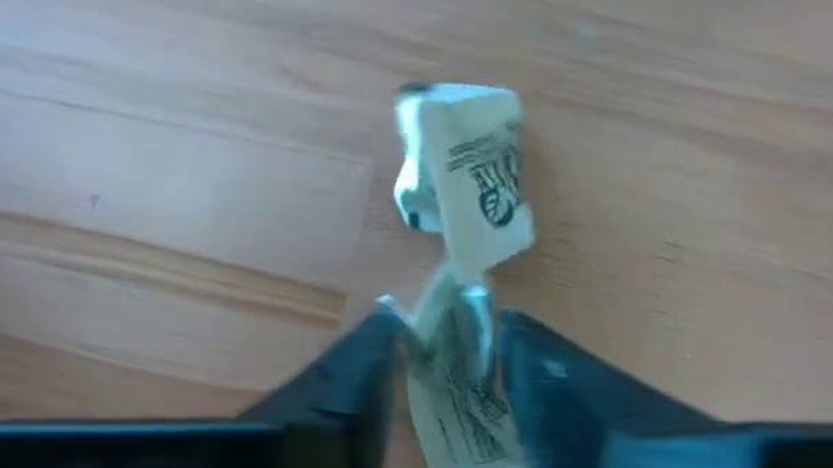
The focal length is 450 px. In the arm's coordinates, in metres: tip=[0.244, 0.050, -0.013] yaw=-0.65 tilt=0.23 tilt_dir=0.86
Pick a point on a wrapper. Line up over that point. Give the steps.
Wrapper: pixel (458, 363)
Spot straight below the gripper: (453, 331)
Offset right in the image ≈ -0.001 m
Offset up in the image ≈ -0.002 m
Image right, in the arm's axes = (cos(yaw), sin(yaw)) = (cos(-0.65), sin(-0.65)) = (0.796, -0.605)
Image up, in the arm's axes = (-sin(yaw), cos(yaw)) = (0.605, 0.796)
Move = offset right × image right + offset up × image up = -0.001 × (0.796, -0.605) + (-0.002) × (0.605, 0.796) = (-0.002, -0.001) m
Target = tip + move = (0.244, 0.050) + (-0.002, -0.001) = (0.242, 0.049) m
Length of the move = √((-0.002)² + (-0.001)²) = 0.002 m
Lined up already (within 0.02 m)? 0.002 < 0.02, so yes
